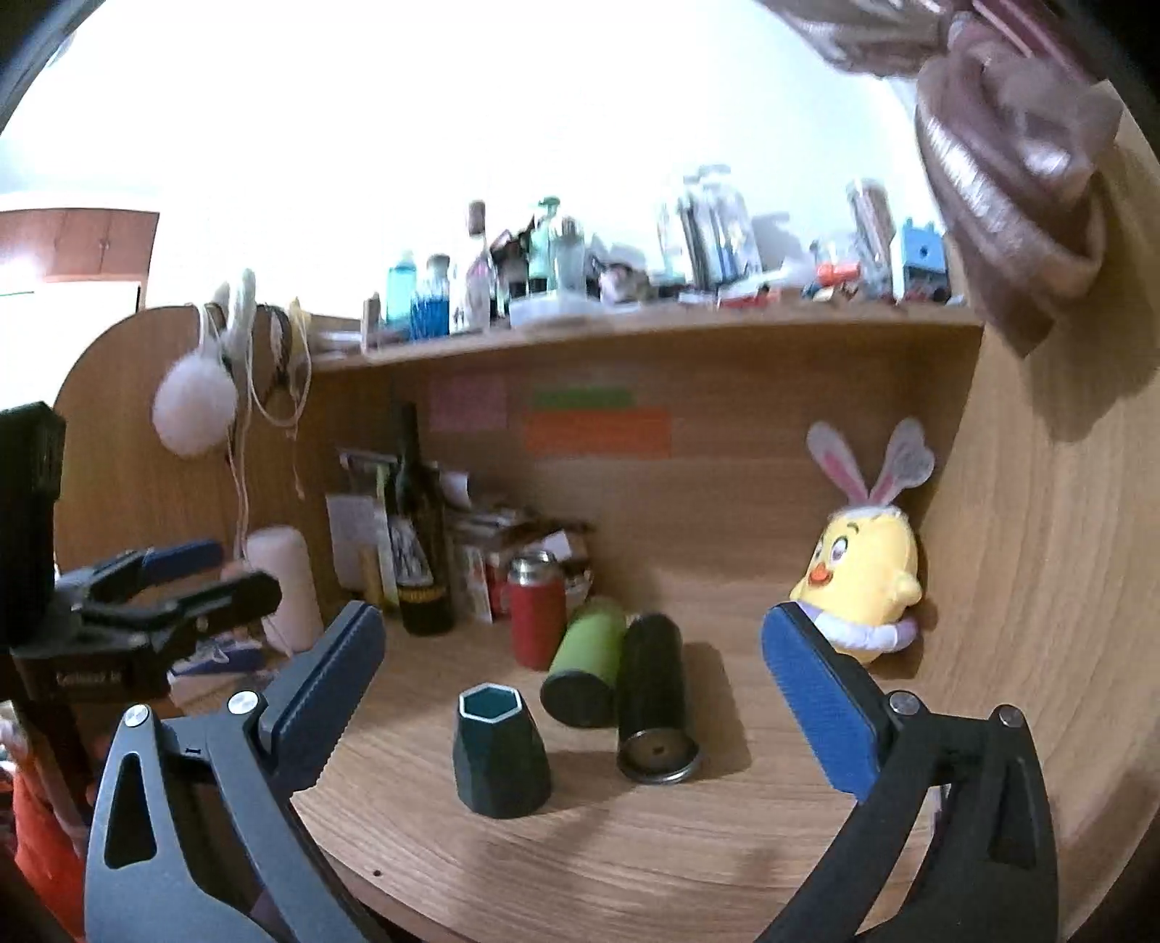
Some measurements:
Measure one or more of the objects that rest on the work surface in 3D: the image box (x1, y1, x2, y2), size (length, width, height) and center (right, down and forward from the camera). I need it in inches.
- dark green faceted cup: [453, 683, 552, 819]; [2.5, 2.3, 3.6]; [-2.4, 8.1, 10.5] in

